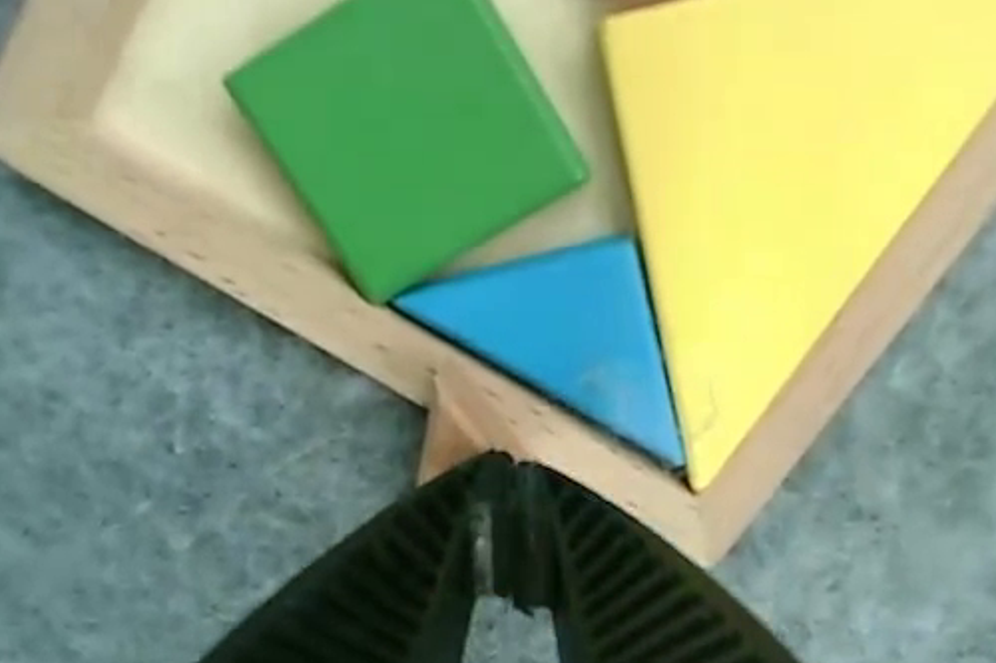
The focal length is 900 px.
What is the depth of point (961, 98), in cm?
11.7
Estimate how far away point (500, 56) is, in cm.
11.4
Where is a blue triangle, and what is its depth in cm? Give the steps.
Pixel: (560, 319)
Endpoints: (536, 387), (622, 237)
Size in the image = √((622 - 536)² + (387 - 237)²) = 173 px
Actual size ≈ 2.5 cm
Distance from the camera = focal length × actual size / size in the image = 900 × 2.5 / 173 = 13.0 cm
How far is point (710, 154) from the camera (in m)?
0.118
